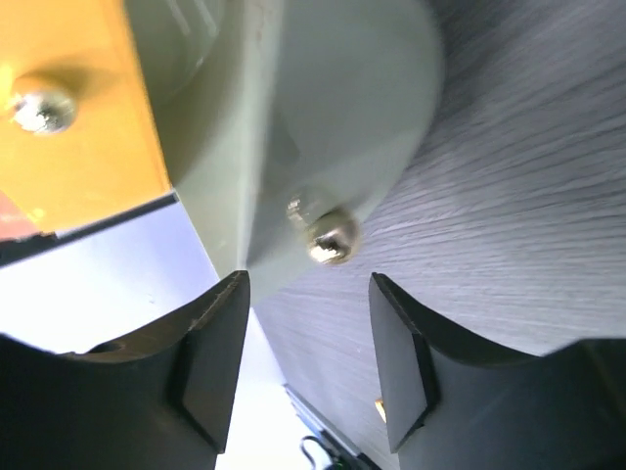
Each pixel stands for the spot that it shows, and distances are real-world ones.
distance point <83, 130> and point <511, 46>
Tell me briefly.
184 millimetres

does point <36, 136> exceed 400 millimetres in distance from the camera
nope

Distance of point <343, 196> relative to point <36, 136>? Answer in a sentence.
The distance is about 142 millimetres.

